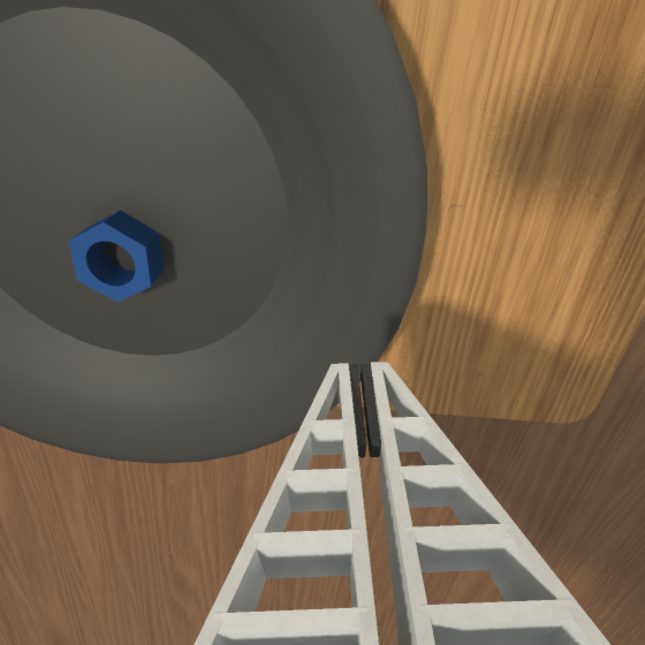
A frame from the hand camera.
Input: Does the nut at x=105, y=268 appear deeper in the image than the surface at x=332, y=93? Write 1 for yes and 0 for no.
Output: 1
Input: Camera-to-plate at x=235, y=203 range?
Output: Around 6.1 inches.
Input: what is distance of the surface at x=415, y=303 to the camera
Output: Around 7.0 inches.
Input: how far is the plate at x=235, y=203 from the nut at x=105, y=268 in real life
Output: Around 2.1 inches.
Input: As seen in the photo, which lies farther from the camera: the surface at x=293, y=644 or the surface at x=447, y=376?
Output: The surface at x=447, y=376.
